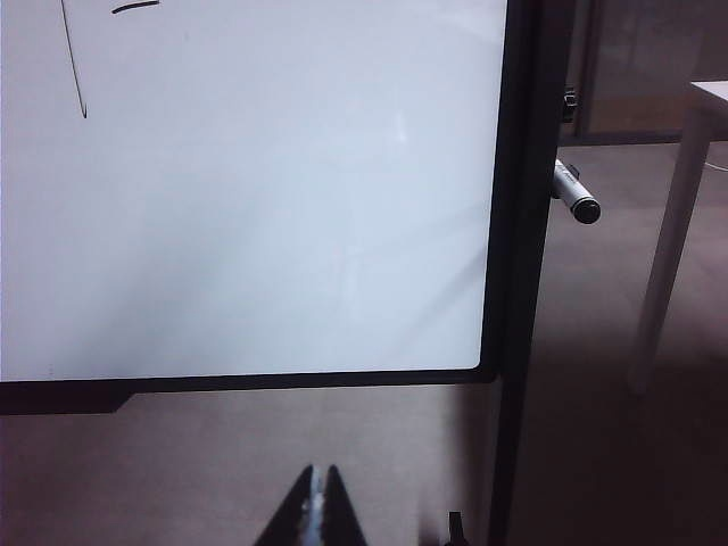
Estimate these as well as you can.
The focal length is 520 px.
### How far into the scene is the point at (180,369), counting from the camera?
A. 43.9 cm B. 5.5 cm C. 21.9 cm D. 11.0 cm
A

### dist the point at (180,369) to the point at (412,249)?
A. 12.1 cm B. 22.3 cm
B

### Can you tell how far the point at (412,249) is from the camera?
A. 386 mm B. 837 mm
A

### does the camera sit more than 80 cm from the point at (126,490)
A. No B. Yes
B

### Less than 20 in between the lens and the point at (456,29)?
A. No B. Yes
B

